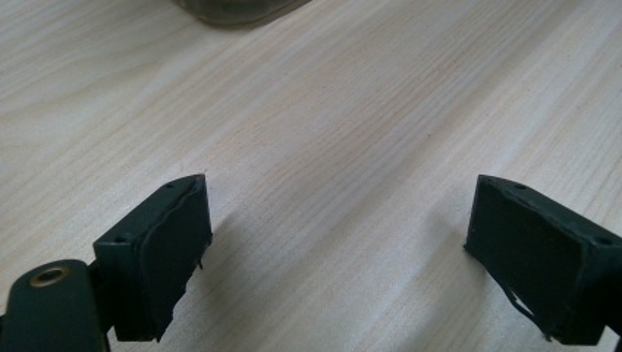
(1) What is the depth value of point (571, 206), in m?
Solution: 0.11 meters
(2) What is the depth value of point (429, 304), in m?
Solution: 0.09 meters
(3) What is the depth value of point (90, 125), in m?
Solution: 0.12 meters
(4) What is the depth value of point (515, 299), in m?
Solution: 0.09 meters
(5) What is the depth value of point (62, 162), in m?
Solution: 0.12 meters
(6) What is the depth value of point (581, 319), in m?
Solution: 0.06 meters
